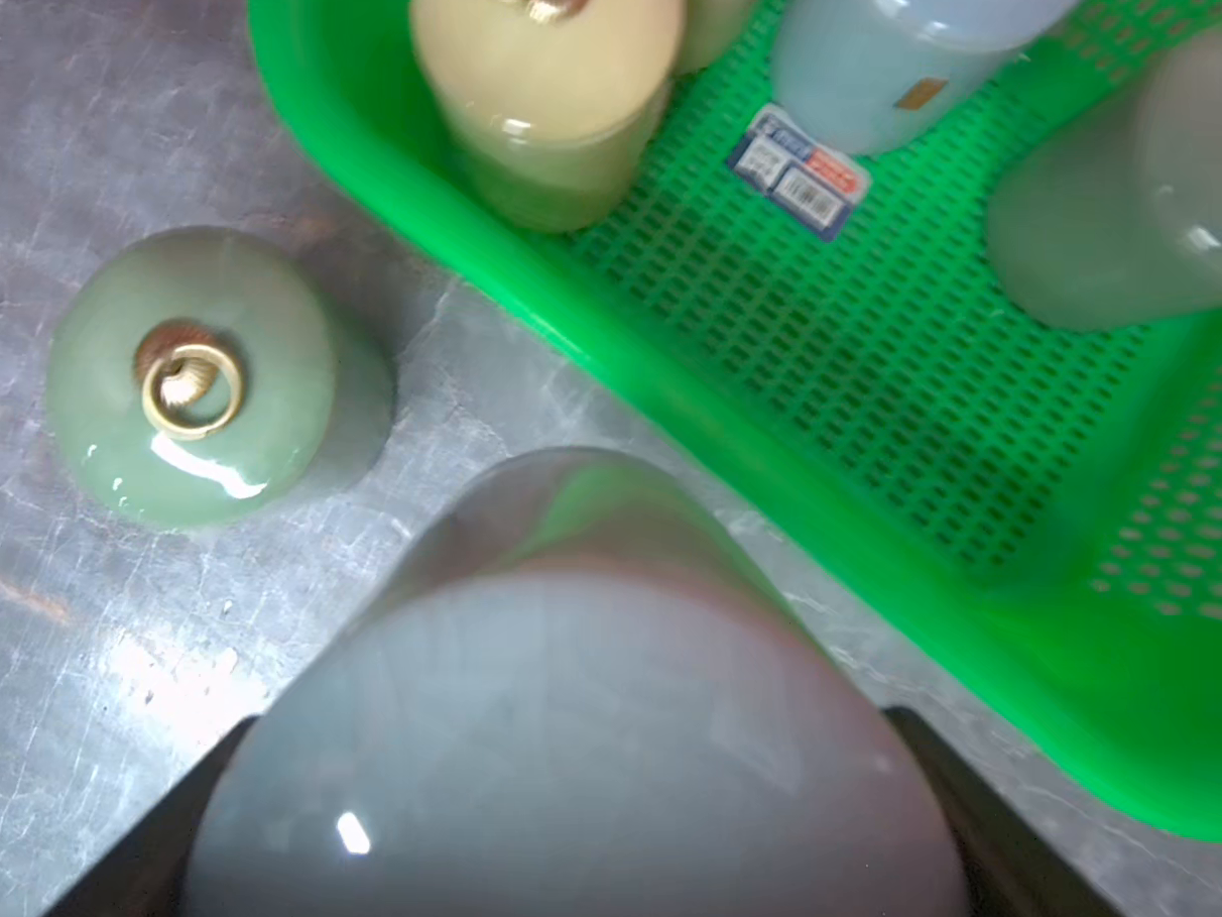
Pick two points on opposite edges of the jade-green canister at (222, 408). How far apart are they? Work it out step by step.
Real size ≈ 7.7 cm
Edges: (175, 230), (250, 512)
Apparent size = √((250 - 175)² + (512 - 230)²) = 292 px
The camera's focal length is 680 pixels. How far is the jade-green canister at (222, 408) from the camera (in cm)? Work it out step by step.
Distance from the camera = focal length × real size / apparent size = 680 × 7.7 / 292 = 17.9 cm
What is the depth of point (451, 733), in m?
0.062
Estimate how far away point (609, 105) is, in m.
0.195
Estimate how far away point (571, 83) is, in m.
0.192
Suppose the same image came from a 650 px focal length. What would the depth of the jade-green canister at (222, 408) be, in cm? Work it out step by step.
Distance from the camera = focal length × real size / apparent size = 650 × 7.7 / 292 = 17.1 cm
